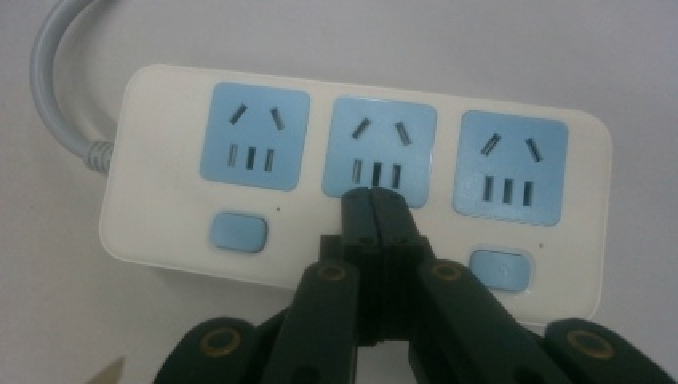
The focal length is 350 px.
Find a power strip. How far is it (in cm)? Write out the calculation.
Position in the image: (245, 148)
Endpoints: (113, 162), (605, 223)
Apparent span = √((605 - 113)² + (223 - 162)²) = 496 px
Actual span ≈ 16.3 cm
Depth = focal length × actual span / apparent span = 350 × 16.3 / 496 = 11.5 cm
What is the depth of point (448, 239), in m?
0.110
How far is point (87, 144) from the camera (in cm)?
13.2
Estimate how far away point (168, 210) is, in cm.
11.6
